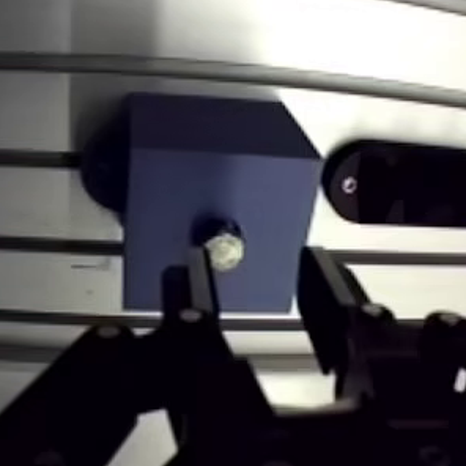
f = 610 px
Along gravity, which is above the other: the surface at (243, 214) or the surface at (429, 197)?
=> the surface at (243, 214)
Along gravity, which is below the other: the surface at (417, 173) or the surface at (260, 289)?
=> the surface at (417, 173)
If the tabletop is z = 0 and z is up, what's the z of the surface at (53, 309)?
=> roughly 0.0cm
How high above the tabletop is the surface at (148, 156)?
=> roughly 6.9cm
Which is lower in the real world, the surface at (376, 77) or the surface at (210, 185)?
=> the surface at (376, 77)
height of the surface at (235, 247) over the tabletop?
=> roughly 7.9cm
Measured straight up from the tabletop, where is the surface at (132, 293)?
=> roughly 7.2cm
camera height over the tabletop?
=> roughly 27.6cm
